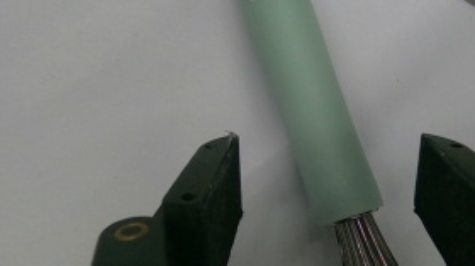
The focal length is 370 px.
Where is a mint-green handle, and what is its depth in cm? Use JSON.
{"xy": [340, 183], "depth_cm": 11.1}
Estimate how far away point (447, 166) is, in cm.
8.3
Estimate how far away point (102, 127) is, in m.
0.140
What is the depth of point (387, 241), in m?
0.135
